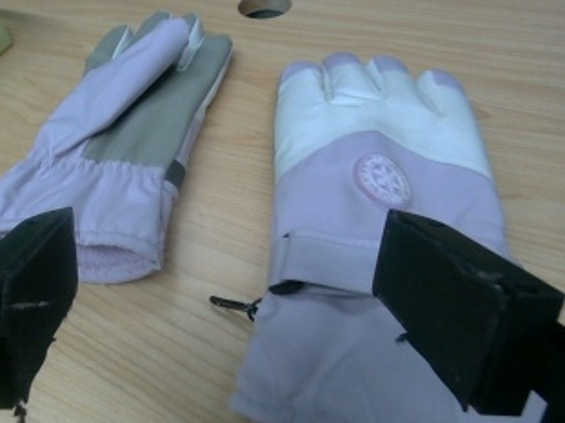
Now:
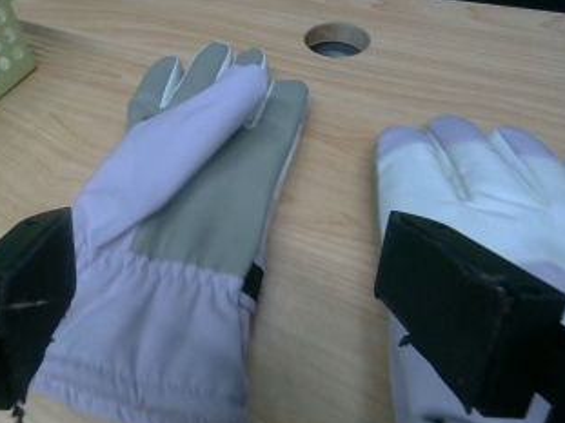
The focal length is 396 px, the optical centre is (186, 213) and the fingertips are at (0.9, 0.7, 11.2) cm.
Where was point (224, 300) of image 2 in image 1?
[149, 182]
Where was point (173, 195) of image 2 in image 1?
[116, 117]
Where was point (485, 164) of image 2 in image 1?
[349, 75]
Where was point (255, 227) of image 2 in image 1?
[178, 136]
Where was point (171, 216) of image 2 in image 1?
[115, 134]
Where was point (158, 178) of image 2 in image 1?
[103, 105]
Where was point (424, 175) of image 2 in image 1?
[306, 88]
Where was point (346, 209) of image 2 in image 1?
[257, 128]
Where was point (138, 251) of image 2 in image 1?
[88, 156]
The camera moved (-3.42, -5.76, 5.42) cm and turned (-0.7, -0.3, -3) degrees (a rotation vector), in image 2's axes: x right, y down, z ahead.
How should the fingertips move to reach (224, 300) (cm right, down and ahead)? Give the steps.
Match in image 1: (149, 182)
Lens distortion: small
With the camera's turn undone = (149, 182) rotated by (0.7, 0.3, 3) degrees = (153, 175)
Disparity in y = 175 − 300 = -125 px
Pixels from centre = 175 − 213 = -38 px
Depth = (focal length × move down − pixels from centre × move ahead) / disparity = (396 × (-5.76) − (-38) × 5.42) / (-125) = (-2280.96 − (-205.96)) / (-125) = -2075 / (-125) = 16.6 cm
Right of the camera = (x − centre x) × depth / focal length = (224 − 186) × 16.6 / 396 = 1.6 cm
Down from the camera = (y − centre y) × depth / focal length = (300 − 213) × 16.6 / 396 = 3.6 cm
From the fingertips = (right, down, depth) − fingertips = (1.6, 3.6, 16.6) − (0.9, 0.7, 11.2) = (0.7, 2.9, 5.4) cm
Between the fingers? no
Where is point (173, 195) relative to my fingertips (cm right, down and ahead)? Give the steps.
Match in image 1: (116, 117)
Lens distortion: small
With the camera's turn undone = (116, 117) rotated by (0.7, 0.3, 3) degrees = (123, 108)
Disparity in y = 108 − 195 = -87 px
Pixels from centre = 108 − 213 = -105 px
Depth = (focal length × move down − pixels from centre × move ahead) / disparity = (396 × (-5.76) − (-105) × 5.42) / (-87) = (-2280.96 − (-569.1)) / (-87) = -1711.86 / (-87) = 19.7 cm
Right of the camera = (x − centre x) × depth / focal length = (173 − 186) × 19.7 / 396 = -0.6 cm
Down from the camera = (y − centre y) × depth / focal length = (195 − 213) × 19.7 / 396 = -0.9 cm
From the fingertips = (right, down, depth) − fingertips = (-0.6, -0.9, 19.7) − (0.9, 0.7, 11.2) = (-1.5, -1.6, 8.5) cm
Between the fingers? no
